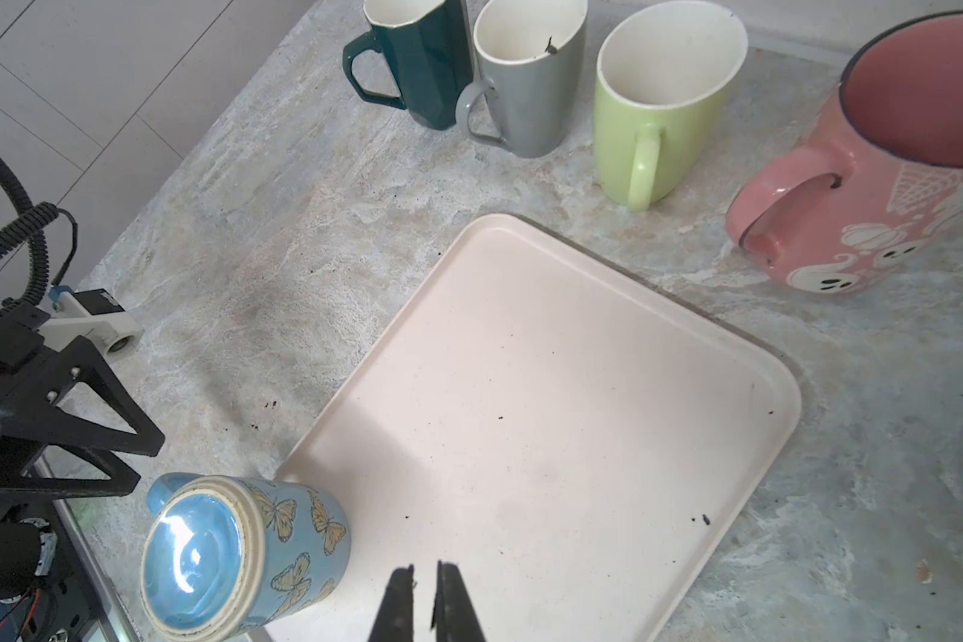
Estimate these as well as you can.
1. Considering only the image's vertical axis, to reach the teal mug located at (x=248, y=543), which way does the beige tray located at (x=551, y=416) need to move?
Down.
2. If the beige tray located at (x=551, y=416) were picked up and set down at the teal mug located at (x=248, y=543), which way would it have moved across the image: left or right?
Left.
